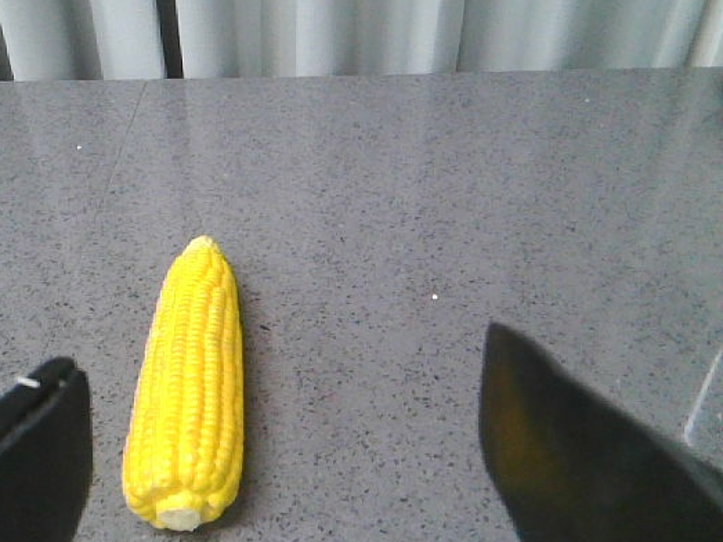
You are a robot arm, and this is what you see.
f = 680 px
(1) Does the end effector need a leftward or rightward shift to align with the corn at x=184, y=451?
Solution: left
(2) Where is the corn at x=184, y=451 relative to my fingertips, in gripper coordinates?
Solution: Left 1.6 inches, then down 4.6 inches, then forward 5.0 inches.
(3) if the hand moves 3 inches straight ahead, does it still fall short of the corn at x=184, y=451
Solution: Yes.
